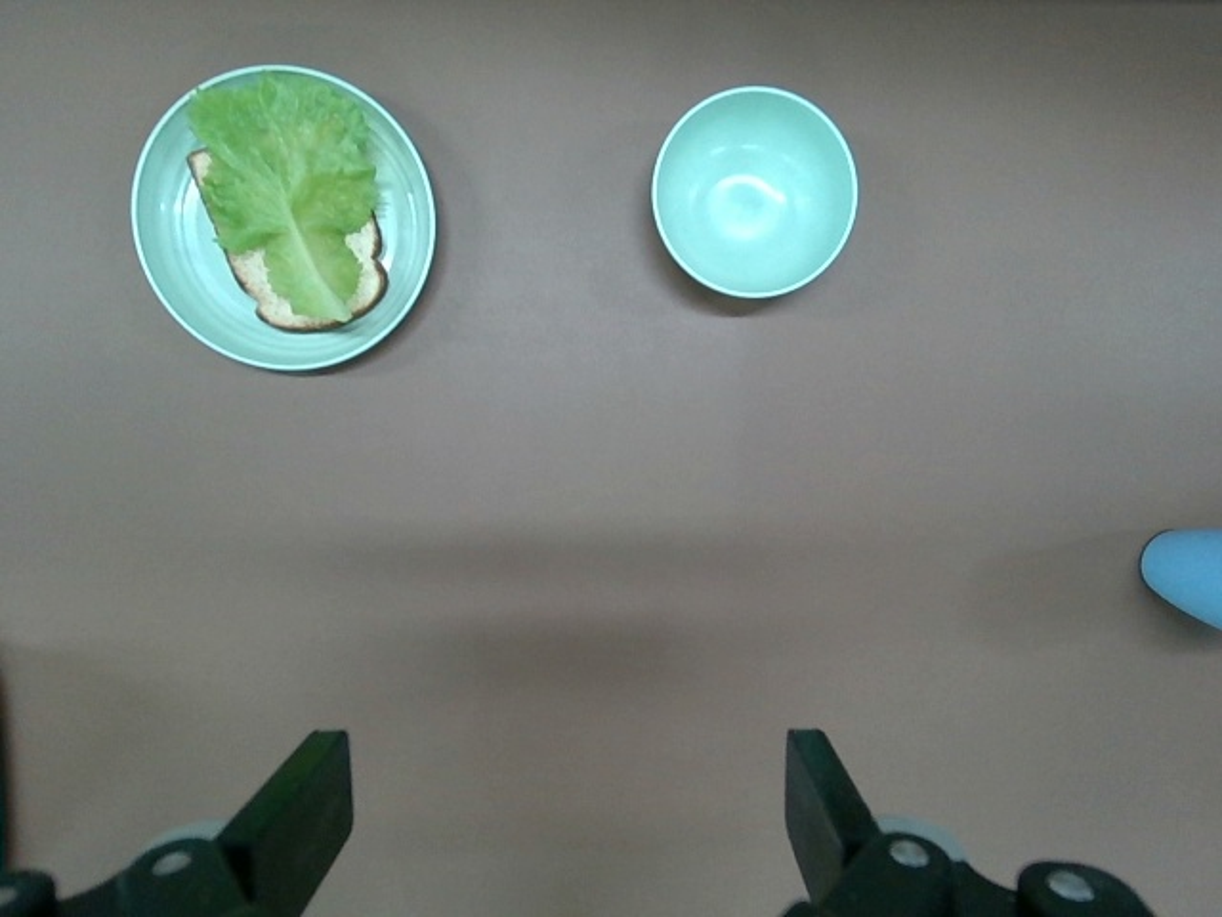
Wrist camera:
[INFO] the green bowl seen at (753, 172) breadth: 5.4 inches
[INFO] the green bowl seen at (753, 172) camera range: 20.3 inches
